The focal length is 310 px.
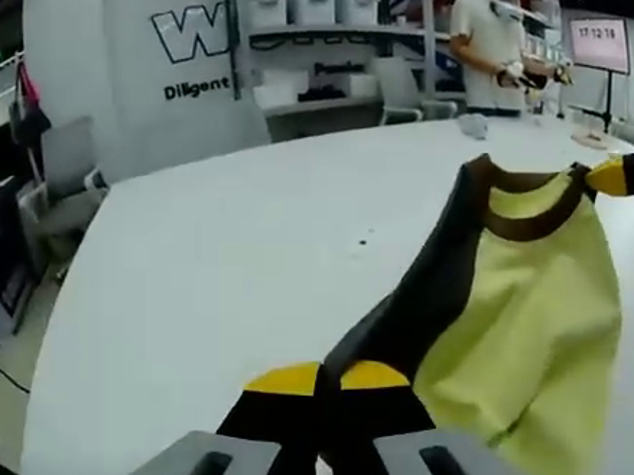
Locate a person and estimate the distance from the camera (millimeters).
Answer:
[490,35], 1070 millimeters

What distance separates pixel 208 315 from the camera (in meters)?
0.33

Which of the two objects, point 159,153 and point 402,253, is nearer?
point 402,253

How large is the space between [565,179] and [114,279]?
562 millimetres

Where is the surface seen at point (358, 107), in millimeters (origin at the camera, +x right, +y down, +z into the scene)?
(364, -1119, 2466)

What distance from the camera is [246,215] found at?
52.7 centimetres

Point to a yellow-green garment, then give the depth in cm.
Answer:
[526,309], 17.7 cm

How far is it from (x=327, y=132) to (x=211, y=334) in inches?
95.95

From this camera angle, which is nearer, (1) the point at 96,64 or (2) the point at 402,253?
(2) the point at 402,253

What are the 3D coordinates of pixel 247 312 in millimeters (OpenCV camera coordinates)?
(-77, 85, 331)

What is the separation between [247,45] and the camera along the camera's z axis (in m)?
1.58

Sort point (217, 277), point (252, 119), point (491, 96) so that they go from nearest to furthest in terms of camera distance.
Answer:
point (217, 277) < point (252, 119) < point (491, 96)

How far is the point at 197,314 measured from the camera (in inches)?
13.03

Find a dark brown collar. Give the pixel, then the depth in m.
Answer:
(520,228), 0.194 m

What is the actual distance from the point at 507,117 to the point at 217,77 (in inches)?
82.76

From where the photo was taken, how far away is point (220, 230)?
19.25 inches

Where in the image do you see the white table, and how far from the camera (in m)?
(252, 267), 0.400 m

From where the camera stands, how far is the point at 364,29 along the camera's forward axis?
1.80m

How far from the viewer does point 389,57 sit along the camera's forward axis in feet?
8.49

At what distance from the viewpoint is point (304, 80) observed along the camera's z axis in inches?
83.80

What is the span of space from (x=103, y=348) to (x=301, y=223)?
346 millimetres
